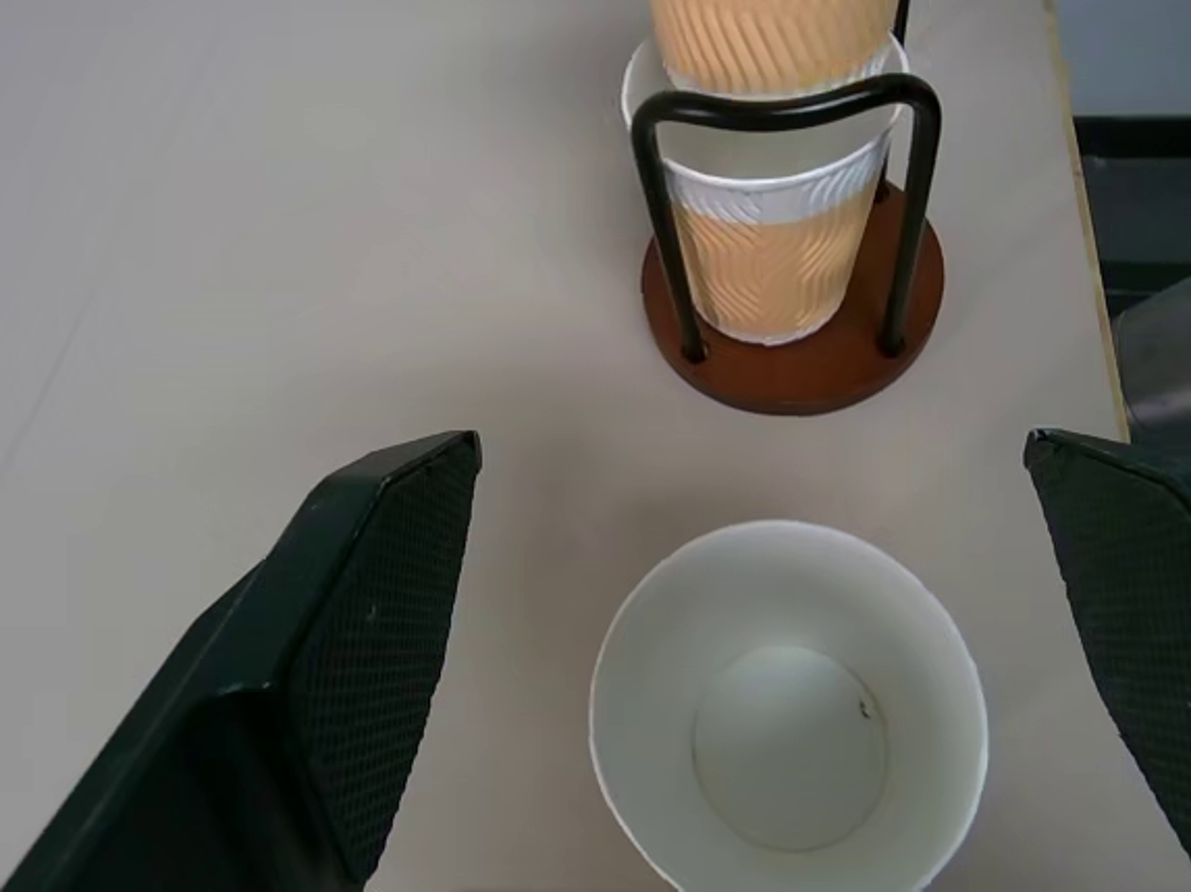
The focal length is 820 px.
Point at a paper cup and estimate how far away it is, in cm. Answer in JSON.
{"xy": [792, 726], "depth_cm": 22.6}
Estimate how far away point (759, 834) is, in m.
0.216
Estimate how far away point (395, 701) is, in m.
0.075
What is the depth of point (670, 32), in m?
0.179
